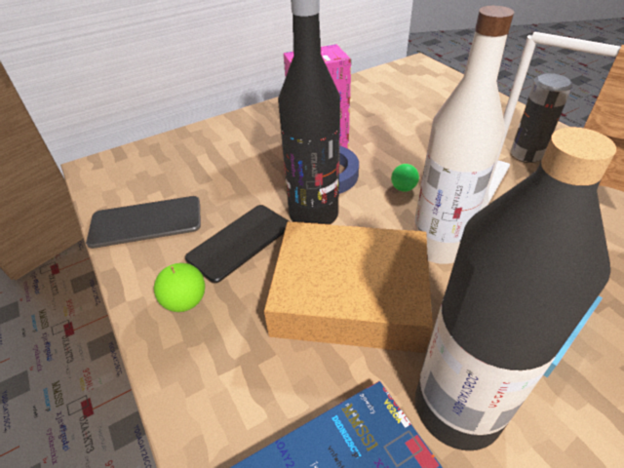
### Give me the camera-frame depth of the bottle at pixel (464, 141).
447 millimetres or so.

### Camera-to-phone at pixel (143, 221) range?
642 millimetres.

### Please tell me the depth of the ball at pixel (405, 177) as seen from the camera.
654 millimetres.

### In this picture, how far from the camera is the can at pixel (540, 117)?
It's 666 millimetres away.

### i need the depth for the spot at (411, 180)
It's 656 millimetres away.

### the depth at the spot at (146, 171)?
Approximately 747 millimetres.

